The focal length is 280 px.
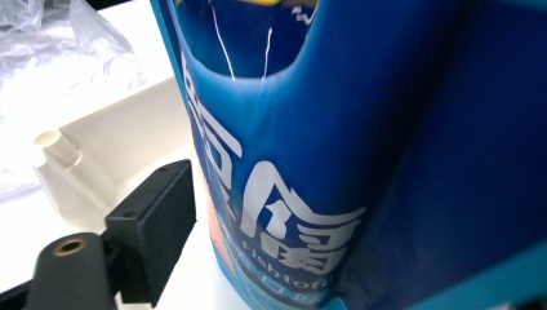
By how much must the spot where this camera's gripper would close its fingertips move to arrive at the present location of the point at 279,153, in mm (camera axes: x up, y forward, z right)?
(7, -54, -8)

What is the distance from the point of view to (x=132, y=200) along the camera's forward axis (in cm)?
7.3

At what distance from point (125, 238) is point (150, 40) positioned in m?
0.465

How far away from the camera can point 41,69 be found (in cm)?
37.9

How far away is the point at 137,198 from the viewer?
0.243 feet

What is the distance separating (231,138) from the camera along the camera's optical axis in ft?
0.221

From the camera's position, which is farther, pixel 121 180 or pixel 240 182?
pixel 121 180

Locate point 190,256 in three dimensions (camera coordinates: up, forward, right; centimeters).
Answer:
(-8.0, 22.1, -6.5)

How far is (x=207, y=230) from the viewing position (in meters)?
0.234

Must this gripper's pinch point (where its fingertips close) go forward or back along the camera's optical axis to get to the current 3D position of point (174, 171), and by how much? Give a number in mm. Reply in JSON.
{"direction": "back", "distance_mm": 24}

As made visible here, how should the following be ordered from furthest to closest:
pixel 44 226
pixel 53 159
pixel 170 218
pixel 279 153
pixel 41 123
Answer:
pixel 41 123 → pixel 44 226 → pixel 53 159 → pixel 170 218 → pixel 279 153

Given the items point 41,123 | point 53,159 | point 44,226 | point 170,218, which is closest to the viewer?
point 170,218

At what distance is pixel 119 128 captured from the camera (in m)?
0.233

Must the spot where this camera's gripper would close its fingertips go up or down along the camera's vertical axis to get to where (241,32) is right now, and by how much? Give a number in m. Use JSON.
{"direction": "up", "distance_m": 0.029}

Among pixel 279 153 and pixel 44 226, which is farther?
pixel 44 226

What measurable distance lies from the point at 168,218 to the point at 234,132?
0.109 feet

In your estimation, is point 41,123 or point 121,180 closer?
point 121,180

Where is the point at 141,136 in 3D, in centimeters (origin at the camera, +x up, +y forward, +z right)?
(1.7, 25.0, -11.8)

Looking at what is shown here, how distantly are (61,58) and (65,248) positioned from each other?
0.450 metres

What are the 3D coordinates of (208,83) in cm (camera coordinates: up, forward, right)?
(1.6, 6.4, -1.5)

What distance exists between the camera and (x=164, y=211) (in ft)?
0.250

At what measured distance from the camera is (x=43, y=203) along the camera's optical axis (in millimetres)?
254

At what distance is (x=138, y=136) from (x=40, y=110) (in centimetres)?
17.6

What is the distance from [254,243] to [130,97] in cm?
19.4

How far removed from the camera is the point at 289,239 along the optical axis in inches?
2.82

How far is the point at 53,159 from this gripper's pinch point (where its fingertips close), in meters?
0.180
